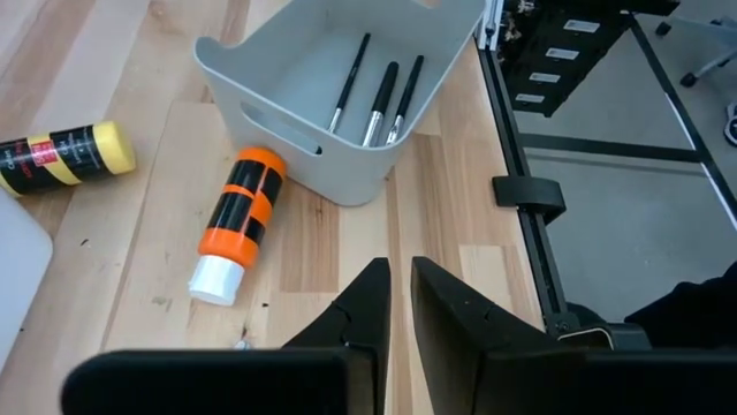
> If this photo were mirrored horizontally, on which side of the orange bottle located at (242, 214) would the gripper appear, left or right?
left
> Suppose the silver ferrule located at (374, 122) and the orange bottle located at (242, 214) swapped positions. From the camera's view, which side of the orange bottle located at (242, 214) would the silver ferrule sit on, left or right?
left
